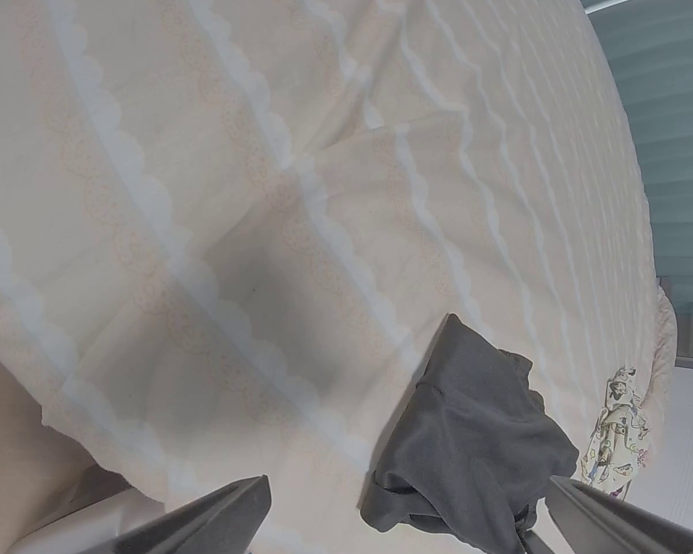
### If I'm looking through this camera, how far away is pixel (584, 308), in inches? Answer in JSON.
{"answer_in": 15.1}

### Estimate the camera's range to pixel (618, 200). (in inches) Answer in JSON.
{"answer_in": 21.4}

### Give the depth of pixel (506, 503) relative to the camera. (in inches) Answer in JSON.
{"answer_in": 7.9}

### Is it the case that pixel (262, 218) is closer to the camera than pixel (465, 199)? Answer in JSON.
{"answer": true}

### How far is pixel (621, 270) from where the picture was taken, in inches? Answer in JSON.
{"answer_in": 21.0}

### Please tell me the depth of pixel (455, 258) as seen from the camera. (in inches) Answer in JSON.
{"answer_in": 9.0}

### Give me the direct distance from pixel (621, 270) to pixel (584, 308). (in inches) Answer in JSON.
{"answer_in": 12.4}

